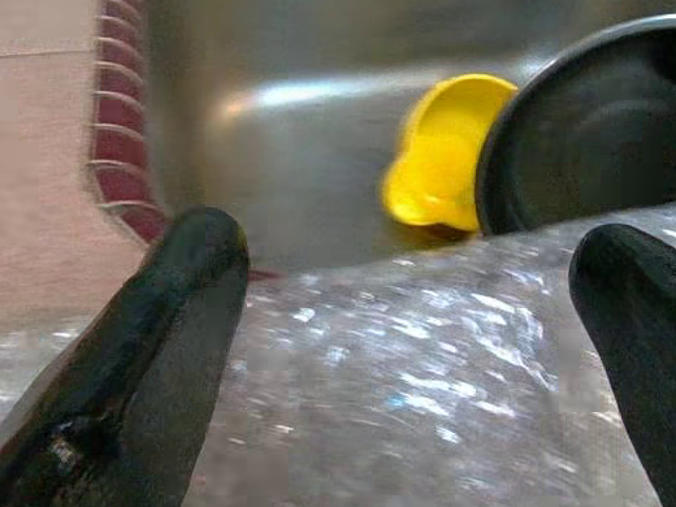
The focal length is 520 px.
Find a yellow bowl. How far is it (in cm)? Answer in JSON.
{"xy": [428, 189], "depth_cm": 35.0}
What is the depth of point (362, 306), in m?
0.110
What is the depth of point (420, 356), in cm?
10.4
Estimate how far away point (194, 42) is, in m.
0.346
